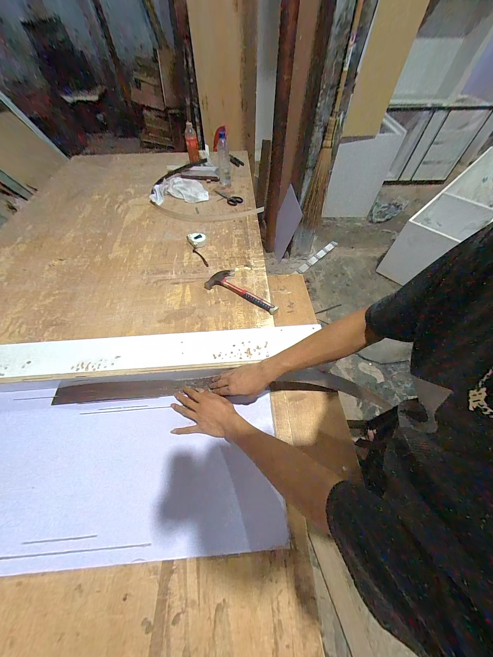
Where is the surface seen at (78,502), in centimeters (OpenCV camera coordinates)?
(-35.1, 36.5, 45.5)

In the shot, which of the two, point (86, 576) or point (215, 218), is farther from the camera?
point (215, 218)

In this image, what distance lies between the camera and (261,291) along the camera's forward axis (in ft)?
2.571

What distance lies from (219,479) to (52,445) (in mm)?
413

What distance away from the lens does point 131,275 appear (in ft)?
2.842

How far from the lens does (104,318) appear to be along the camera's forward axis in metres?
0.742

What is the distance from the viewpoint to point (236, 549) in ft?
1.308

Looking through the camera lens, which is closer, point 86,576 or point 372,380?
point 86,576

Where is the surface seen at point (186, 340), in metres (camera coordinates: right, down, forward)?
(-0.178, 0.034, 0.652)

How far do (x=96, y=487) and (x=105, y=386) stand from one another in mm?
228

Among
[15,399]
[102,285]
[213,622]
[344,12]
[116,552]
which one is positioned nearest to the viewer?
[213,622]

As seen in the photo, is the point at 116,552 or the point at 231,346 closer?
the point at 116,552

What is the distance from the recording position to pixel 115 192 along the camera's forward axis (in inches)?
51.18

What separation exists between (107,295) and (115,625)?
0.812m

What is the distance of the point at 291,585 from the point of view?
0.379 meters

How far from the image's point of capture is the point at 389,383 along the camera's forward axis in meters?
1.415

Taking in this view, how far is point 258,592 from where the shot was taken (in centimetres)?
37.6

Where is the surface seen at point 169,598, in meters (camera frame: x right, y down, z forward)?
(-0.133, 0.465, 0.374)

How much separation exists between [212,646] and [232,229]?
3.892 feet

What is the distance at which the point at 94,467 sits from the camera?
49.4 centimetres

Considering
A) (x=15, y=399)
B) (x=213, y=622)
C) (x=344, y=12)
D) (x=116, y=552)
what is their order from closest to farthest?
(x=213, y=622) < (x=116, y=552) < (x=15, y=399) < (x=344, y=12)

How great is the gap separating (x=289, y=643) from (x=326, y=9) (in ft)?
6.422

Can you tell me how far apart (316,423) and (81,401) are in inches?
24.14
